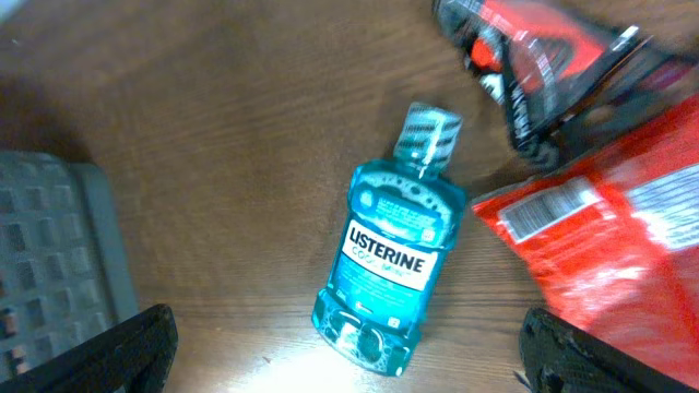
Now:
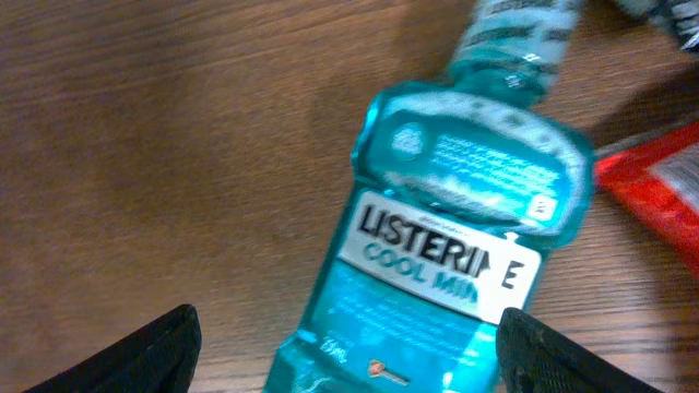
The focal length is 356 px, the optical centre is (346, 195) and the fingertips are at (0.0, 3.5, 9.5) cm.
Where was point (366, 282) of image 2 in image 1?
[353, 264]
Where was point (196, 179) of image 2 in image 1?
[277, 199]
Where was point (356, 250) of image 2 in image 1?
[349, 248]
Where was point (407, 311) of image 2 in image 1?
[370, 280]
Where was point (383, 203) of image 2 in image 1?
[359, 227]
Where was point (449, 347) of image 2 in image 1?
[390, 298]
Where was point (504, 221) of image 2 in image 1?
[410, 241]
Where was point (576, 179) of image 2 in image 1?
[446, 220]
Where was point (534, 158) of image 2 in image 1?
[423, 211]
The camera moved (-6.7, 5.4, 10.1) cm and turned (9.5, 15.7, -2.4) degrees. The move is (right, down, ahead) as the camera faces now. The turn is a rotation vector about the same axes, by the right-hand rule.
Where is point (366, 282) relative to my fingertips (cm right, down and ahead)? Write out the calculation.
In image 1: (353, 264)
Lens distortion: small
Corrected for the turn = (353, 264) rotated by (-9.5, -15.7, 2.4) degrees = (247, 330)
Disparity in x = 247 - 366 = -119 px
Pixels from centre = 247 - 346 = -99 px
Depth = (focal length * move right - pixels from centre * move ahead) / disparity = (356 * (-6.7) - (-99) * 10.1) / (-119) = (-2385.2 - (-999.9)) / (-119) = -1385.3 / (-119) = 11.6 cm
Right of the camera = (x - centre x) * depth / focal length = (366 - 346) * 11.6 / 356 = 0.7 cm
Down from the camera = (y - centre y) * depth / focal length = (282 - 195) * 11.6 / 356 = 2.8 cm
Offset = (right, down, depth) - fingertips = (0.7, 2.8, 11.6) - (0.0, 3.5, 9.5) = (0.7, -0.7, 2.1) cm
Between the fingers? no
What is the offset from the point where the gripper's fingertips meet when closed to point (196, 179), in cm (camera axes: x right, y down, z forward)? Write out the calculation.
In image 1: (277, 199)
Lens distortion: small
Corrected for the turn = (277, 199) rotated by (-9.5, -15.7, 2.4) degrees = (163, 257)
Disparity in y = 257 - 179 = 78 px
Pixels from centre = 257 - 195 = 62 px
Depth = (focal length * move down - pixels from centre * move ahead) / disparity = (356 * 5.4 - 62 * 10.1) / 78 = (1922.4 - 626.2) / 78 = 1296.2 / 78 = 16.6 cm
Right of the camera = (x - centre x) * depth / focal length = (196 - 346) * 16.6 / 356 = -7.0 cm
Down from the camera = (y - centre y) * depth / focal length = (179 - 195) * 16.6 / 356 = -0.7 cm
Offset = (right, down, depth) - fingertips = (-7.0, -0.7, 16.6) - (0.0, 3.5, 9.5) = (-7.0, -4.2, 7.1) cm
Between the fingers? no
